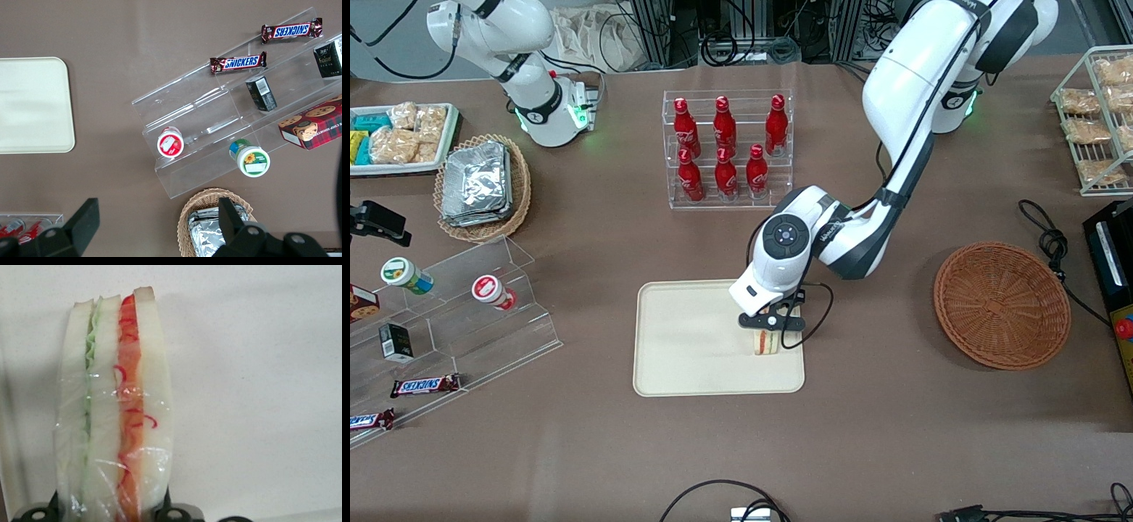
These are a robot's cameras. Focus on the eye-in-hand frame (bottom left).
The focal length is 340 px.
**Given the spot at 243,380 and the sandwich seen at 114,435, return the one farther from the camera.**
The spot at 243,380 is the farther one.

**Which is nearer in depth, the spot at 40,372 or the spot at 59,486?**
The closer one is the spot at 59,486.

**How far away does the spot at 47,273 sit from the point where this was shot? [meters]**
Close to 0.199 m.

**What's the depth of the spot at 75,401 in this frame? [meters]**
Somewhere near 0.141 m.

**How far is the sandwich seen at 114,435 located from the spot at 271,386? [meters]**
Just about 0.138 m.

**Straight-line distance, the spot at 59,486 to the spot at 75,401? [meters]**
Roughly 0.035 m in a straight line.

